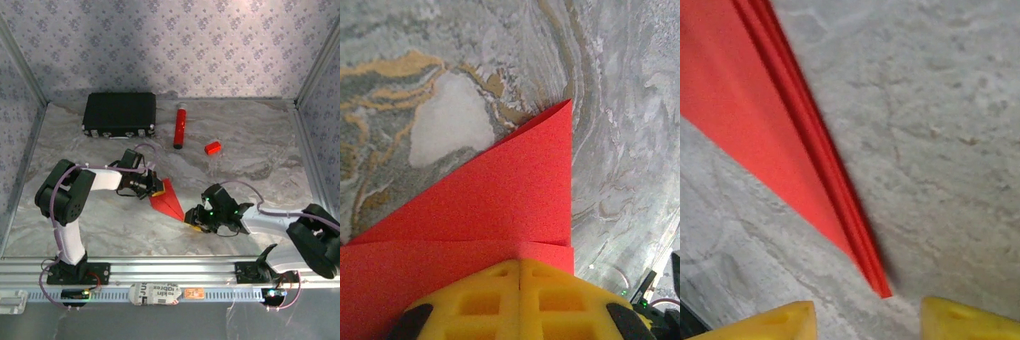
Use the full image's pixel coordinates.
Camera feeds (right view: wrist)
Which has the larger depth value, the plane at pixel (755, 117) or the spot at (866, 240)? the plane at pixel (755, 117)
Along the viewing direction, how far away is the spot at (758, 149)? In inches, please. 5.0 inches
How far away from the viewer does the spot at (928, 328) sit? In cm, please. 8.2 centimeters
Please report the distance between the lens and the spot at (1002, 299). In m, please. 0.073 meters
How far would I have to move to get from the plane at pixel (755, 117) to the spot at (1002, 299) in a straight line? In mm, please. 90 millimeters
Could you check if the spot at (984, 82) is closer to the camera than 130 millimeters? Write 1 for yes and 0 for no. 1
